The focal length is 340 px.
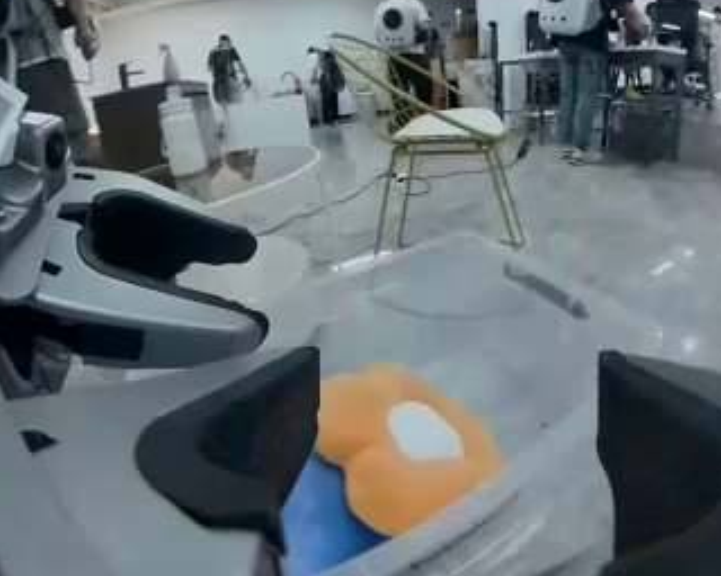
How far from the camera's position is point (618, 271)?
881 mm

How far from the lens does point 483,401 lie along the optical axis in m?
0.665

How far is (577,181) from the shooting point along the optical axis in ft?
5.186

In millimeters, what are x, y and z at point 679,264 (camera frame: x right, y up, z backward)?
(1022, 4, -810)

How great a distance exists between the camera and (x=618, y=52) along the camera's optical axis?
133.2 cm

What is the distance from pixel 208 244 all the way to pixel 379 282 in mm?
455

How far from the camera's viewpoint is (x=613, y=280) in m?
0.854

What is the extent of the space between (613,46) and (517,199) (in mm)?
1317

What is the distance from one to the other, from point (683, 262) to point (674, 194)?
0.735 metres

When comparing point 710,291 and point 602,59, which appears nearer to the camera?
point 710,291

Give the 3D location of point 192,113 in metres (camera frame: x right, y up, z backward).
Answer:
(-0.407, 0.366, -0.707)

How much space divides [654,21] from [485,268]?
326.4 cm

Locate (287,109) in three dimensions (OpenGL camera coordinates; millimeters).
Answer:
(-790, 1664, -3032)

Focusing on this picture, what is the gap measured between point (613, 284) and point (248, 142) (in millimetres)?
3260

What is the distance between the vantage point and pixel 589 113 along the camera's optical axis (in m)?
1.589

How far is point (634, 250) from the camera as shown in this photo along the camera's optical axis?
3.080ft

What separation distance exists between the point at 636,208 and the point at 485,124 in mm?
1008

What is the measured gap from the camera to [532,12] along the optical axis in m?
2.341

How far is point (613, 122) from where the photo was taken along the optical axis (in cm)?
182.8
